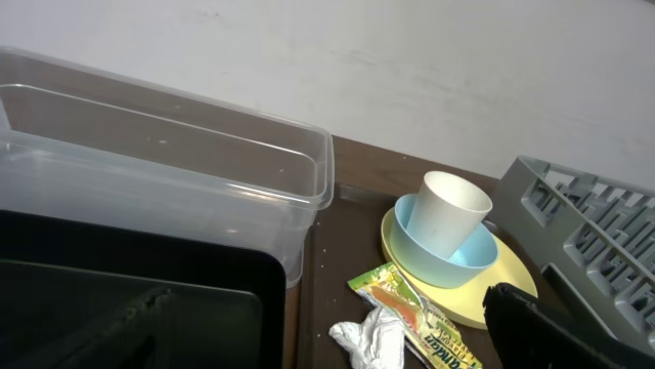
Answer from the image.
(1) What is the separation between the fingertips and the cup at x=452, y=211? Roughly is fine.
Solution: 26 cm.
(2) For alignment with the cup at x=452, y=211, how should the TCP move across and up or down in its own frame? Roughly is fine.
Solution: 12 cm to the right and 9 cm down.
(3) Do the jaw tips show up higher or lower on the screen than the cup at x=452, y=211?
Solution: Lower.
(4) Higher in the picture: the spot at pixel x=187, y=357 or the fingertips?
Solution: The fingertips.
